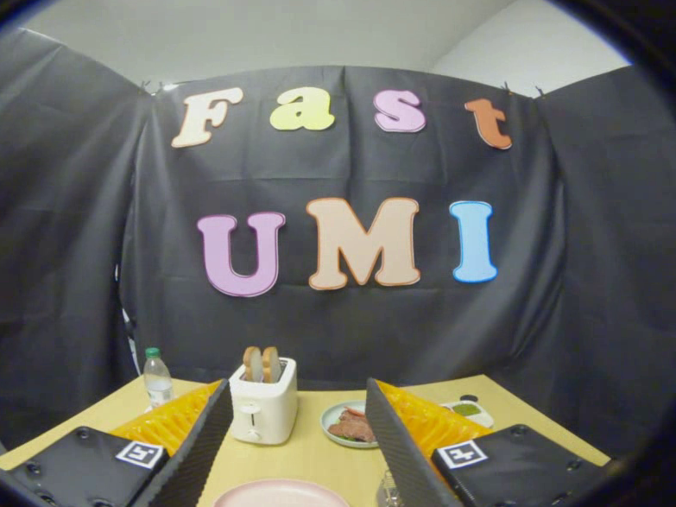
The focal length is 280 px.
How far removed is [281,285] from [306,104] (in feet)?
2.578

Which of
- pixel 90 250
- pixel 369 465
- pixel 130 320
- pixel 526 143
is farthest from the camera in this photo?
pixel 526 143

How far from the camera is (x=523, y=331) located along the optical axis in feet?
2.747

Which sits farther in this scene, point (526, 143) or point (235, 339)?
point (526, 143)

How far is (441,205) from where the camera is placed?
0.919 meters

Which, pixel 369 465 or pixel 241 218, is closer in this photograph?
pixel 369 465

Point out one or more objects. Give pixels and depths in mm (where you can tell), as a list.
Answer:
- wire cutlery holder (392,499)
- white toaster (263,400): 429 mm
- light wooden table (320,460): 403 mm
- water bottle (157,377)

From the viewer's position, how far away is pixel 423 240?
0.902 metres

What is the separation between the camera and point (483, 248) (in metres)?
0.896

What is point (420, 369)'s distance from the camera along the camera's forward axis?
0.848 meters

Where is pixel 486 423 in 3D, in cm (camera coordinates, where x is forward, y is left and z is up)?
(47.7, -36.8, -44.2)

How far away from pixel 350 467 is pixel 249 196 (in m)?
0.921

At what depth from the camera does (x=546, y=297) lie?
2.790ft

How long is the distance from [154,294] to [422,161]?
1.096 meters

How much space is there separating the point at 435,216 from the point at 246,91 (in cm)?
93.8

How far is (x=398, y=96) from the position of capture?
97.1 cm

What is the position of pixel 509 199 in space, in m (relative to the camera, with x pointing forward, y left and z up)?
(0.925, -0.664, 0.246)

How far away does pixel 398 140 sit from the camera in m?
0.943
